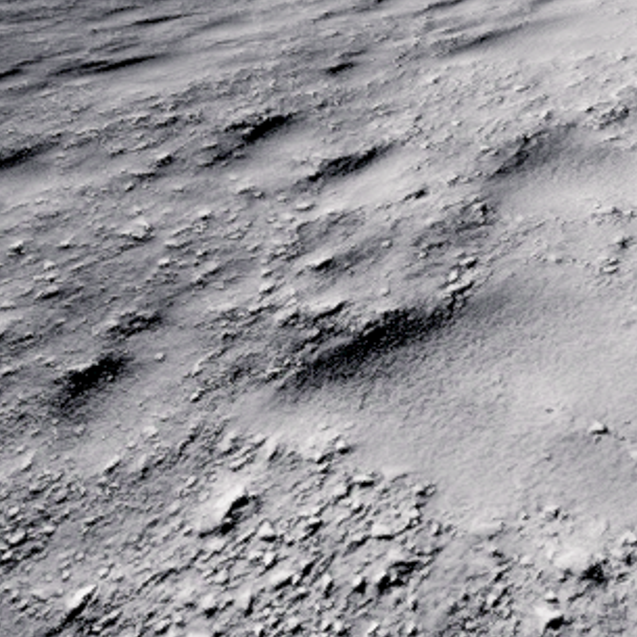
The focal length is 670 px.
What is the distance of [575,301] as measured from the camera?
9.46ft

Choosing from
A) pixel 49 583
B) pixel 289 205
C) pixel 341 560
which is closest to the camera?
pixel 341 560

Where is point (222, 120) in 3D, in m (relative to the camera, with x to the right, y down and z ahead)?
(-0.82, -1.70, 5.45)

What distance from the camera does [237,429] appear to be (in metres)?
2.83

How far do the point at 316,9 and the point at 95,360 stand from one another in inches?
255

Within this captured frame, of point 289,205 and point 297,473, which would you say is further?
point 289,205

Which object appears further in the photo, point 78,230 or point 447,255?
point 78,230

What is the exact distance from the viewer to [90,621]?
7.63 feet

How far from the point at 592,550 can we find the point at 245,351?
167 centimetres

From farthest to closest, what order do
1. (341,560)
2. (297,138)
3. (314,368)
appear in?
1. (297,138)
2. (314,368)
3. (341,560)

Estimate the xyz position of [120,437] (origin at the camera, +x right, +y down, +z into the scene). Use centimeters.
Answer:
(-85, 48, 292)

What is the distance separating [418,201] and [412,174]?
366 millimetres

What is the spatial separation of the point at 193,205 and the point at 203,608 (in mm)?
2734

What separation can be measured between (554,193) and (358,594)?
2354mm

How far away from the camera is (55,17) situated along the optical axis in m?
9.29

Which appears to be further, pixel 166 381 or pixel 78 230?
pixel 78 230

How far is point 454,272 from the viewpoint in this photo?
3261 mm

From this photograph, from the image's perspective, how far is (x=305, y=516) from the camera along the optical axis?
7.93ft

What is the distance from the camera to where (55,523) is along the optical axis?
2642mm

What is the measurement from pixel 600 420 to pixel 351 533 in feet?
3.05

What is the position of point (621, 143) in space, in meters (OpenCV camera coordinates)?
(1.74, -1.03, 3.80)

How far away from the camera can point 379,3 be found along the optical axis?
794 cm

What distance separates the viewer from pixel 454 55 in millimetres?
5751
